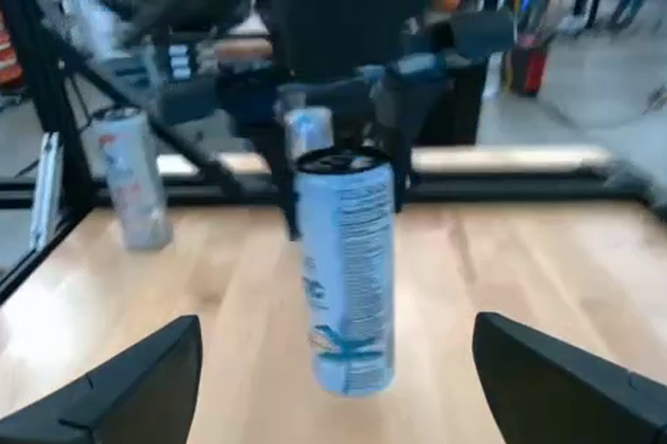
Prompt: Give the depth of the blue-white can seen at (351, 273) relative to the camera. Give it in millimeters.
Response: 257 mm

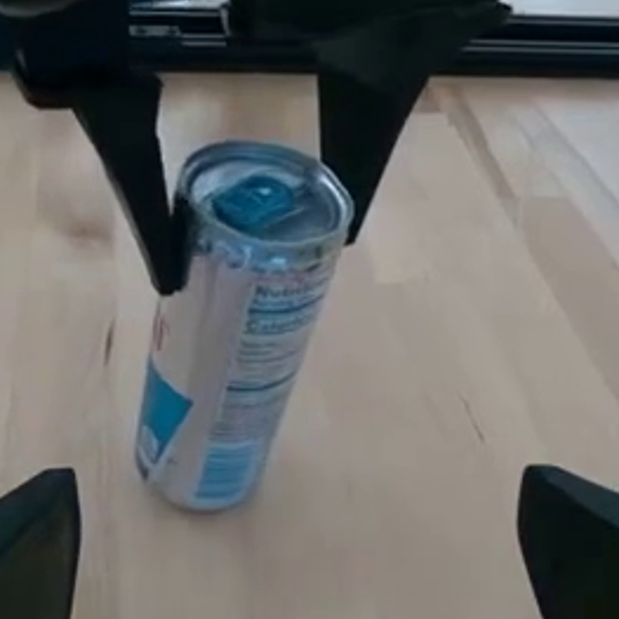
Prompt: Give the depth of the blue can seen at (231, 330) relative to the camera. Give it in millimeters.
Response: 235 mm

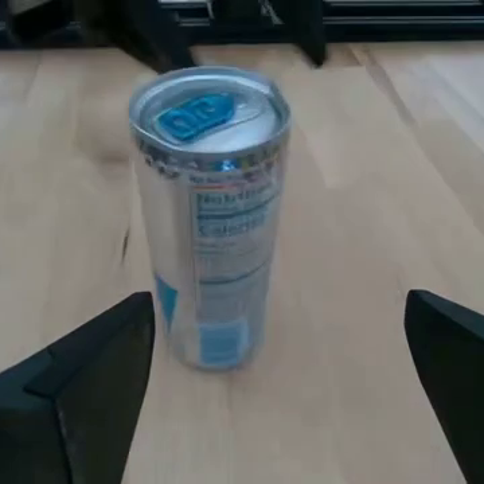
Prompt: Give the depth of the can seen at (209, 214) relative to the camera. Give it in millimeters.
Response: 148 mm

